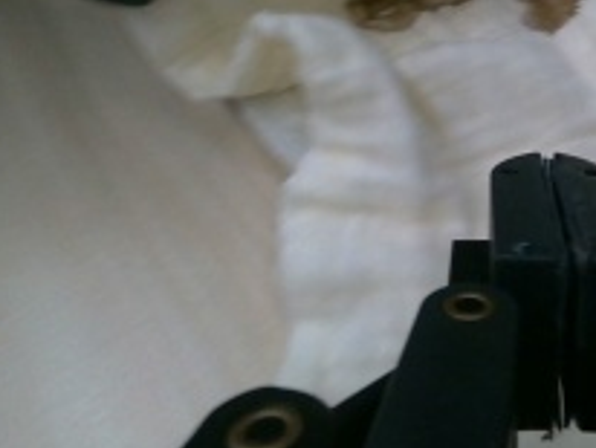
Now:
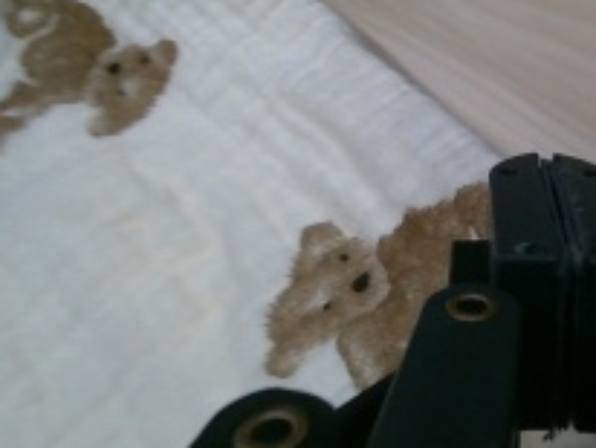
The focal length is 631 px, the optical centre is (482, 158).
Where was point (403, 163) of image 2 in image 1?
out of view
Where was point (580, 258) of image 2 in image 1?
on the gripper
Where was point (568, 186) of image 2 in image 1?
on the gripper
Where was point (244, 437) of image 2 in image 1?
on the gripper
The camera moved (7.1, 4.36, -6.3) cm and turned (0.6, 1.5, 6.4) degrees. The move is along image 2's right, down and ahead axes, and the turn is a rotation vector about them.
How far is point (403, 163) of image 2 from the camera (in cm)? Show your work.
Match in image 1: out of view, so can't triangulate
Estimated depth ≈ 19.2 cm
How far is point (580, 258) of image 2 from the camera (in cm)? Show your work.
Match in image 1: it moves with the camera, so can't triangulate
Estimated depth ≈ 7.5 cm
